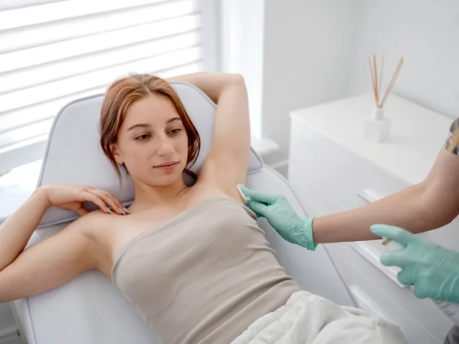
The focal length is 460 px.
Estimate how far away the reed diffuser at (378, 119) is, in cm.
159.1
